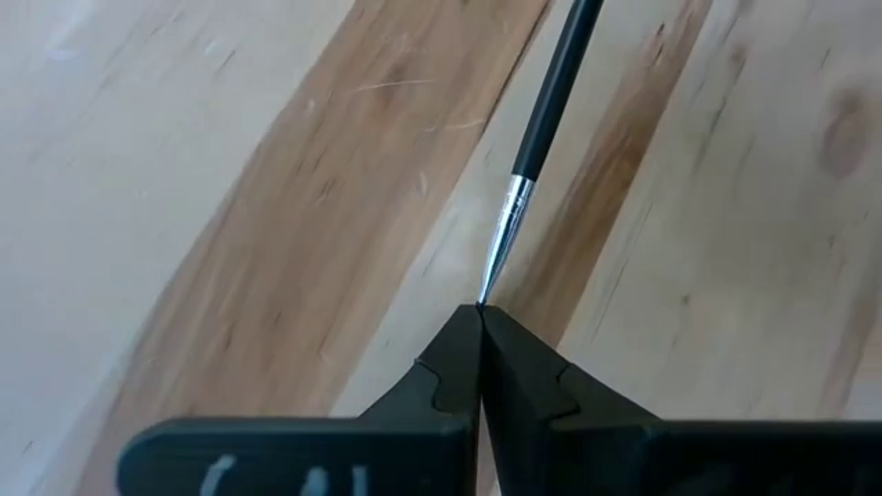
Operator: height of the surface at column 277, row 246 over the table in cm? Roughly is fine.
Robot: 0 cm
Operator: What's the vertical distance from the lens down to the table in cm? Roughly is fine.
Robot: 10 cm
